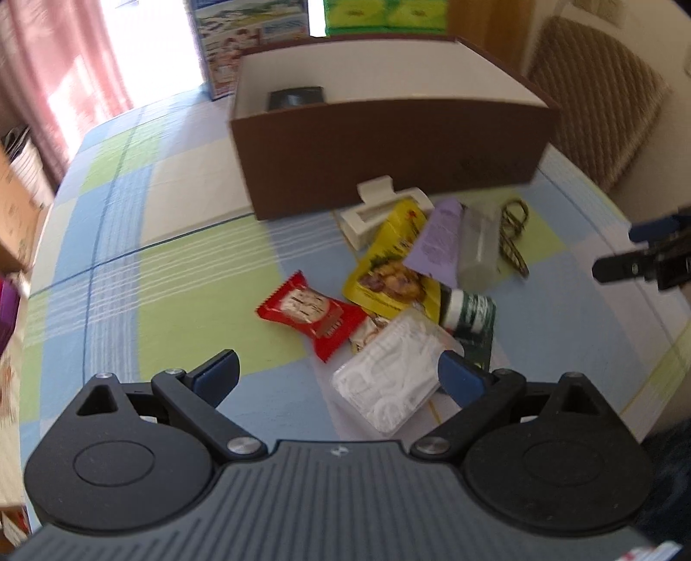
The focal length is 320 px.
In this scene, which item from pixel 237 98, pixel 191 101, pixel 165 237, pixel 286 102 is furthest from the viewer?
pixel 191 101

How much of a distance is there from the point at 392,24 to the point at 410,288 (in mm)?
592

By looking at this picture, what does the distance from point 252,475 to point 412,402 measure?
0.168 metres

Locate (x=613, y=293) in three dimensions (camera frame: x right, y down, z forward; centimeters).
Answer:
(30.1, 1.9, 25.8)

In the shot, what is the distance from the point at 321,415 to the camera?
0.218 m

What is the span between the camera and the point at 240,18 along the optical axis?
1.332 ft

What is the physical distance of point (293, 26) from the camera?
47.1 centimetres

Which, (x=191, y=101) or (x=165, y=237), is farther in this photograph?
(x=191, y=101)

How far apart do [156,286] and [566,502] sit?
33.9 cm

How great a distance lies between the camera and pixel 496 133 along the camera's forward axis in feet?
0.917

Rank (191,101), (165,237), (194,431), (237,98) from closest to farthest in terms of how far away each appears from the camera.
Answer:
(194,431)
(237,98)
(165,237)
(191,101)

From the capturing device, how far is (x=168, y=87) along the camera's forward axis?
1.149 metres

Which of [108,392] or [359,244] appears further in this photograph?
[359,244]

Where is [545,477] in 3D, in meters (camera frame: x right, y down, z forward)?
(0.039, 0.039, 0.043)

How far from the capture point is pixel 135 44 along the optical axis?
2.953ft

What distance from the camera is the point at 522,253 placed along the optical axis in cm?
29.4

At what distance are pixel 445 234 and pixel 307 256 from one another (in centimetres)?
12.8

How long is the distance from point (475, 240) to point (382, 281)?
8.7 cm

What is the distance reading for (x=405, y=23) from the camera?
1.678ft

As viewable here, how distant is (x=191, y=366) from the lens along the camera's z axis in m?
0.241

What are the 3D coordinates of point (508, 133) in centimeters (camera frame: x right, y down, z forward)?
(17.8, -15.0, 28.1)

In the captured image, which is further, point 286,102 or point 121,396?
point 286,102

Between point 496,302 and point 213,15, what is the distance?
0.589 meters
